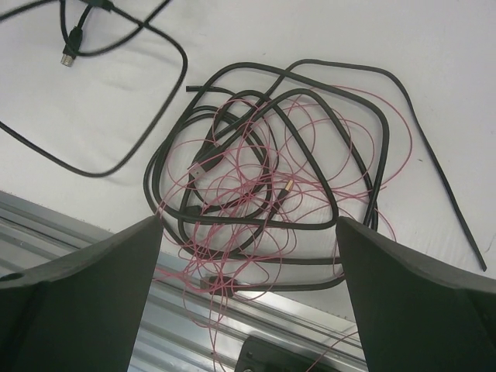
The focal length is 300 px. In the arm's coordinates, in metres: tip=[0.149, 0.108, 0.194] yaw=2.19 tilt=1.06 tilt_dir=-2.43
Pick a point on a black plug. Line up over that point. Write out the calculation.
Black plug: at (71, 48)
Where the gripper would land: (274, 234)
Offset right in the image: about -0.263 m
Offset up in the image: about 0.241 m
Image right, in the arm's axes = (cos(yaw), sin(yaw)) = (cos(2.19), sin(2.19)) = (-0.580, 0.814)
Image up, in the arm's axes = (-sin(yaw), cos(yaw)) = (-0.814, -0.580)
Move = offset right * image right + offset up * image up = -0.263 * (-0.580, 0.814) + 0.241 * (-0.814, -0.580) = (-0.044, -0.354) m
Goal = tip + move = (0.149, 0.108) + (-0.044, -0.354) = (0.105, -0.246) m
Distance to move = sqrt((-0.044)^2 + (-0.354)^2) = 0.357 m
Already lined up (within 0.02 m)? 0.357 >= 0.02, so no
